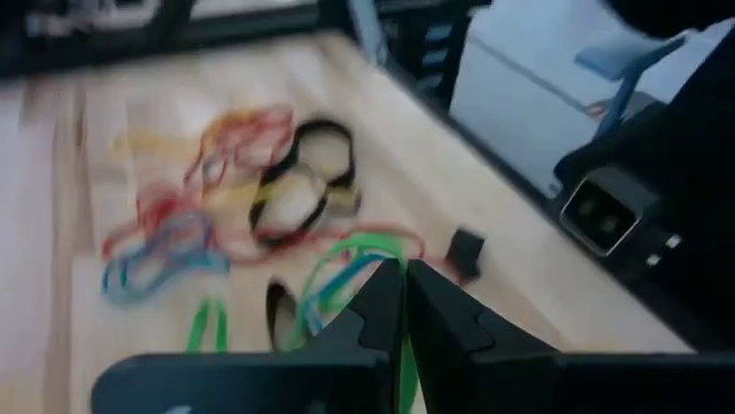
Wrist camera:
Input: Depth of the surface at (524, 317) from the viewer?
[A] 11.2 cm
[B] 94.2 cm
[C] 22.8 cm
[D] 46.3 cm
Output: C
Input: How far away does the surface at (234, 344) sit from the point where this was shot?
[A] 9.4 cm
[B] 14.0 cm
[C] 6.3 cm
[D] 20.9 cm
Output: D
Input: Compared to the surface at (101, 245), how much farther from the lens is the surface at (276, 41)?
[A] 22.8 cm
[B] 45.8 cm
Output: A
